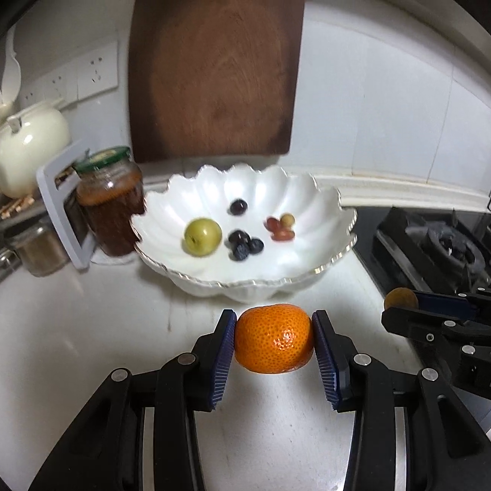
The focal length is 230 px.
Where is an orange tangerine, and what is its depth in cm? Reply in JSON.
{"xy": [274, 338], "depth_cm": 10.7}
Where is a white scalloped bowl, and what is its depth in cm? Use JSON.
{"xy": [314, 196], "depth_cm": 36.0}
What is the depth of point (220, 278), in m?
0.267
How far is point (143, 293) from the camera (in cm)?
25.1
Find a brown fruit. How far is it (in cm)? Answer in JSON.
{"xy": [400, 298], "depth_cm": 13.7}
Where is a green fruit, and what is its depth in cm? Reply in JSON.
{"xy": [203, 237], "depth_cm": 27.0}
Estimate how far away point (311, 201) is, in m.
0.363
